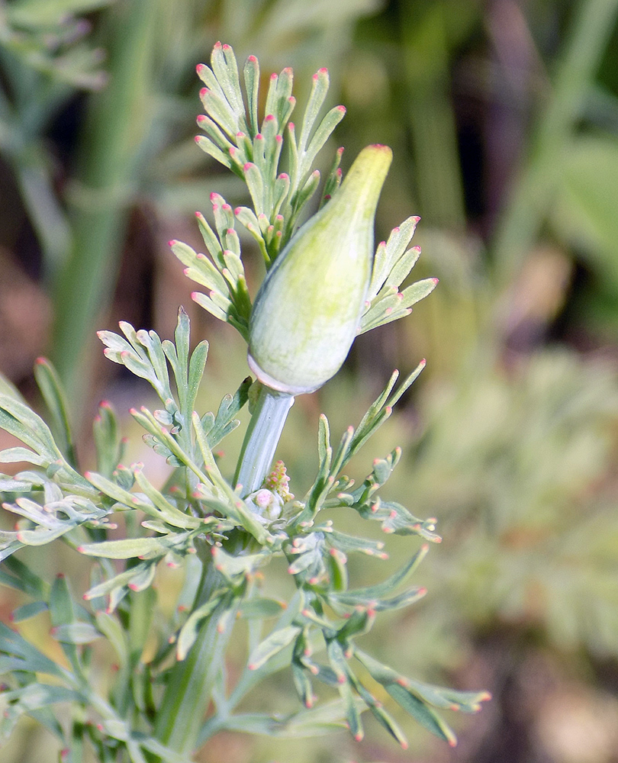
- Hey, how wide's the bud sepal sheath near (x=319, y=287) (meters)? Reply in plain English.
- The true width of the bud sepal sheath near (x=319, y=287) is 0.011 m.
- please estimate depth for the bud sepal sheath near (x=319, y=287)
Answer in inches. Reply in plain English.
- From where the picture was taken, the bud sepal sheath near (x=319, y=287) is about 4.8 in away.
